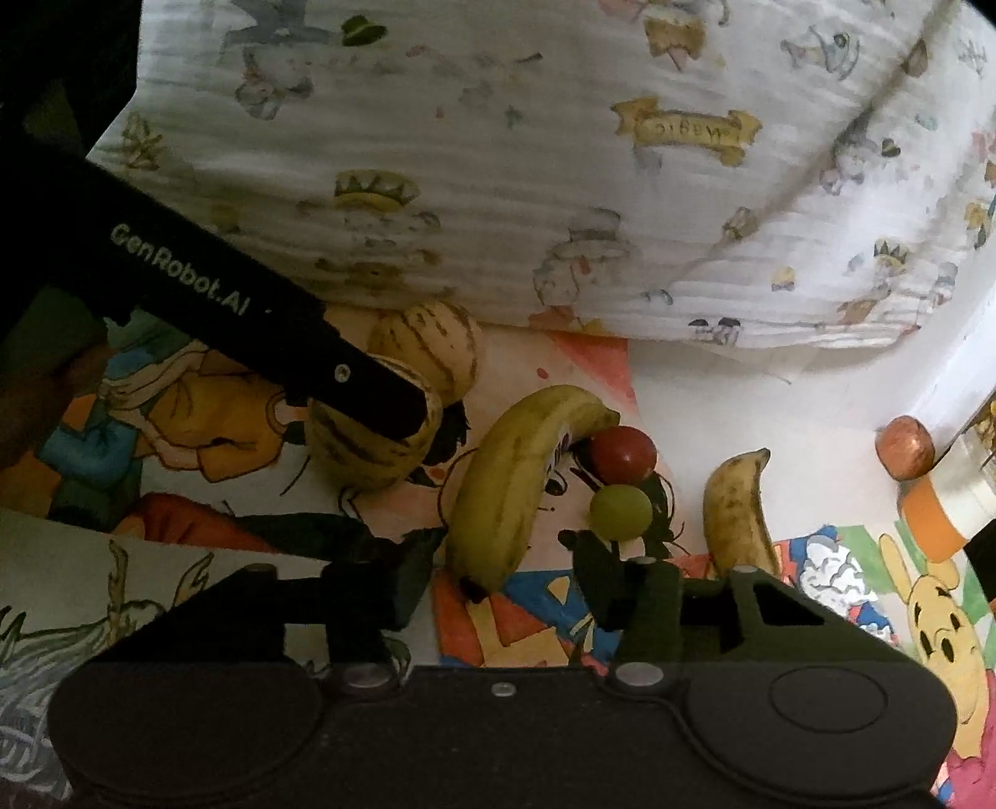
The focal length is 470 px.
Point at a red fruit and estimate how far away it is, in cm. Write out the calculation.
Position in the image: (623, 453)
Edge pixels: (587, 456), (657, 456)
Apparent size = 657 - 587 = 70 px
True size ≈ 3.4 cm
Distance = focal length * true size / apparent size = 470 * 3.4 / 70 = 22.8 cm
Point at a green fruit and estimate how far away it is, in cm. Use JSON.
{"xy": [619, 511], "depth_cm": 19.4}
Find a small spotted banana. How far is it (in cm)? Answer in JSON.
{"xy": [737, 511], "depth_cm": 20.6}
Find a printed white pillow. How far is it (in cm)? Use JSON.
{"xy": [560, 187], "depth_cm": 18.5}
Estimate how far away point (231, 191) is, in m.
0.17
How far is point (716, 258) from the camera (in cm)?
22.3
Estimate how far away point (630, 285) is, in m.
0.23
